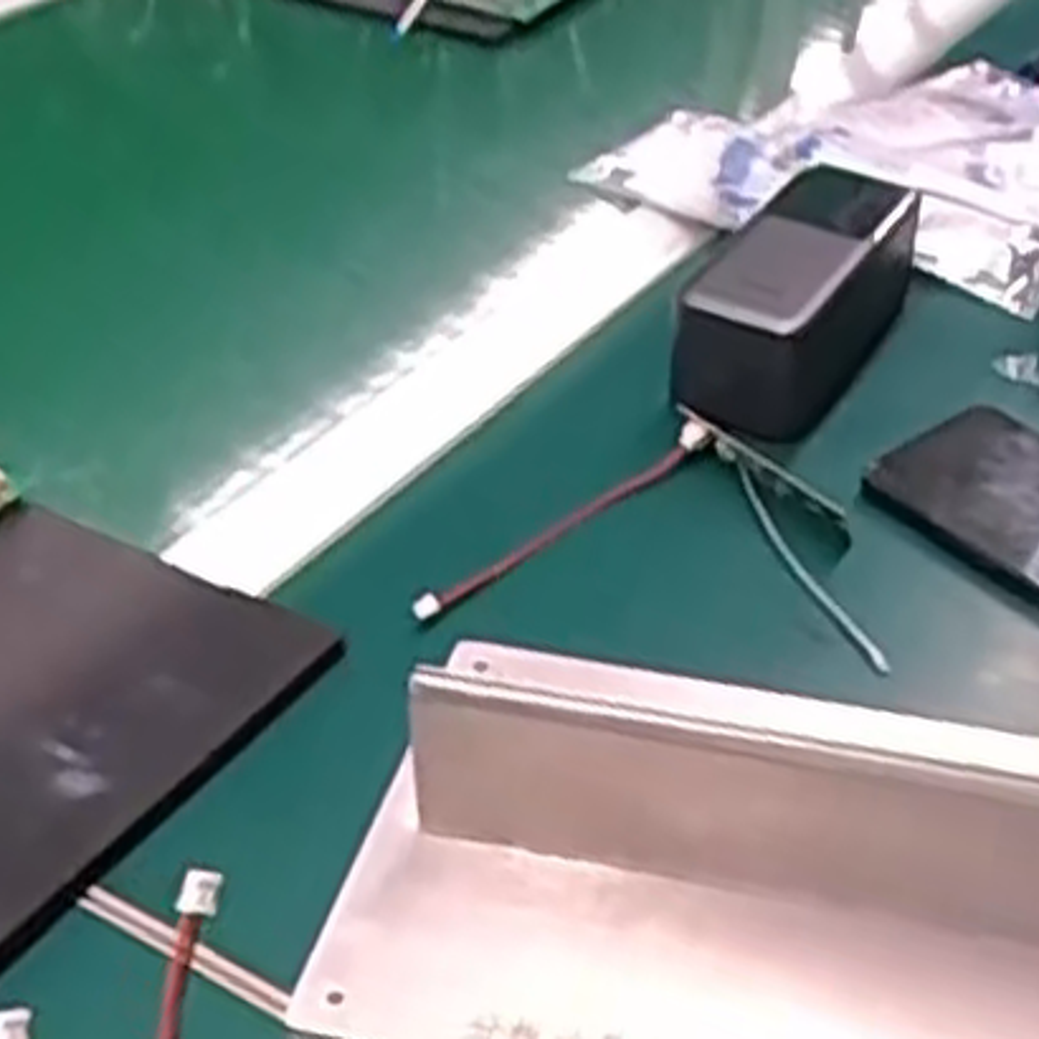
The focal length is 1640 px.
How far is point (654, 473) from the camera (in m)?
0.560
